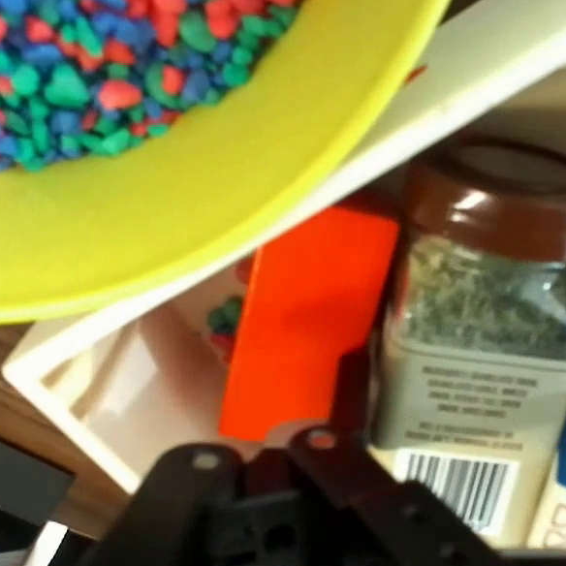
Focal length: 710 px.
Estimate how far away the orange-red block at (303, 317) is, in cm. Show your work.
Real size ≈ 2.9 cm
Endpoints: (246, 289), (364, 347)
Size in pixels = √((364 − 246)² + (347 − 289)²) = 131 px
Depth = focal length × real size / size in pixels = 710 × 2.9 / 131 = 15.7 cm
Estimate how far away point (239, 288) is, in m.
0.188
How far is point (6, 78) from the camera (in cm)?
12.8
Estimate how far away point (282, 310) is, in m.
0.158
